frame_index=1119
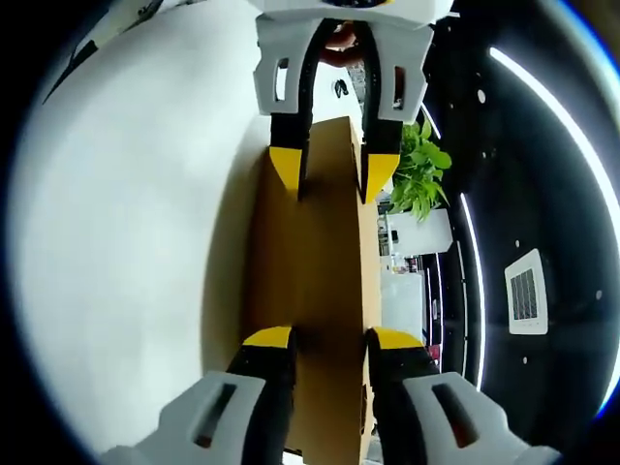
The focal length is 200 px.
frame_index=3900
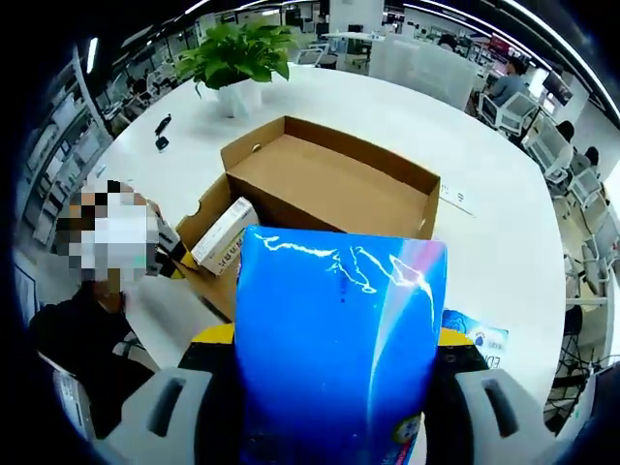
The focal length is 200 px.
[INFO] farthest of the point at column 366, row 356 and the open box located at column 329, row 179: The open box located at column 329, row 179
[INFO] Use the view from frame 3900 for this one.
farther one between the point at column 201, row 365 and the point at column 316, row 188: The point at column 316, row 188
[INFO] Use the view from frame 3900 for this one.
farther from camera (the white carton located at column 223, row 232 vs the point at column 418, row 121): The point at column 418, row 121
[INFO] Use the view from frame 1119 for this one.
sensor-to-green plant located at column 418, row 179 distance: 0.603 meters
